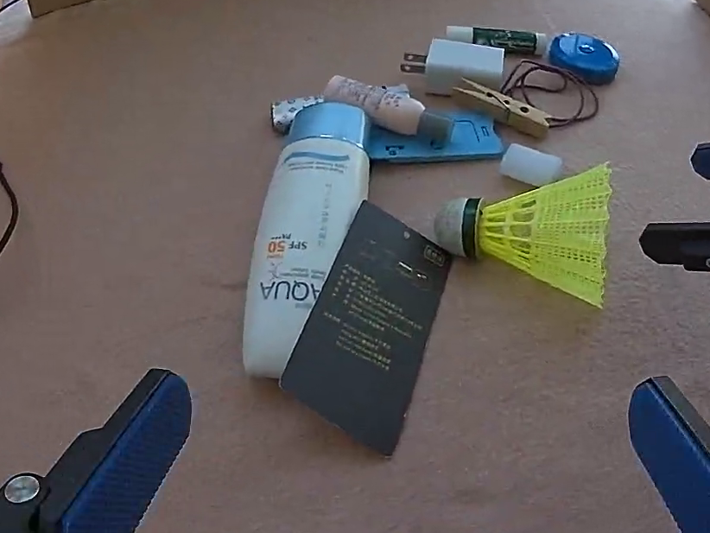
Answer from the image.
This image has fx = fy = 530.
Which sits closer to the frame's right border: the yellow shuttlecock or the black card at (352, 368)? The yellow shuttlecock
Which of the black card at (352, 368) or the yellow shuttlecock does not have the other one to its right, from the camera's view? The yellow shuttlecock
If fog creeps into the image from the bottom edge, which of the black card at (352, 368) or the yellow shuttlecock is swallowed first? The black card
